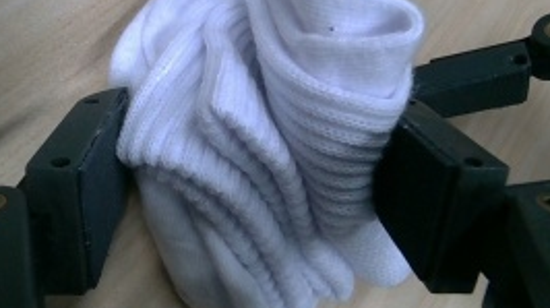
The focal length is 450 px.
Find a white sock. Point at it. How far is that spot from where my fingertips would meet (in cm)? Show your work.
Where the fingertips would meet: at (254, 131), depth ≈ 11.2 cm
White sock: at (273, 145), depth ≈ 8.6 cm
Ahead = object depth - fingertip depth = 8.6 - 11.2 = -2.6 cm
Right of the fingertips ≈ 0.2 cm
Down from the fingertips ≈ 0.2 cm
Total distance = √(ahead² + right² + down²) = √((-2.6)² + 0.2² + 0.2²) = 2.6 cm
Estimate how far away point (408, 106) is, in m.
0.09
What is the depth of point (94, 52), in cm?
10.9
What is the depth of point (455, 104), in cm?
12.6
